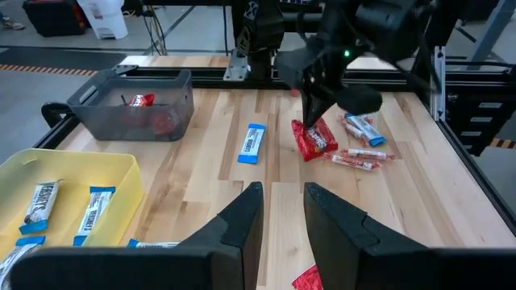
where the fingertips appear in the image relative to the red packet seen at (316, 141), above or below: Below.
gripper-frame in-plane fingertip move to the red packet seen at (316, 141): 8.2 centimetres right, 8.4 centimetres down.
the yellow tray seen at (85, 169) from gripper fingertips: 39.1 centimetres.
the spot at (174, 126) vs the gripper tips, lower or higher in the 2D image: Higher.
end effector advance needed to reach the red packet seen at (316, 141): 31.7 centimetres.
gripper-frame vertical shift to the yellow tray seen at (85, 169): 10.9 centimetres down.
